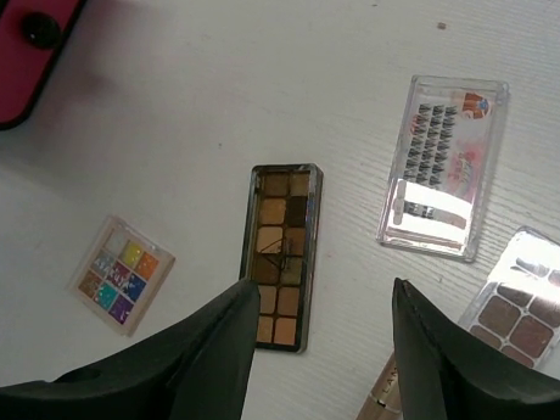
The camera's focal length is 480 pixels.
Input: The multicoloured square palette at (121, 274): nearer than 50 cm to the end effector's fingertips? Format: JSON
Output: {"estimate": true}
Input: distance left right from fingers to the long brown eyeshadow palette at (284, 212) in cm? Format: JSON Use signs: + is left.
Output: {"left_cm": 3.8}
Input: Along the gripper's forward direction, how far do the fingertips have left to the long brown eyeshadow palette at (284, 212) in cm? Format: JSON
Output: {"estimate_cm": 14.7}
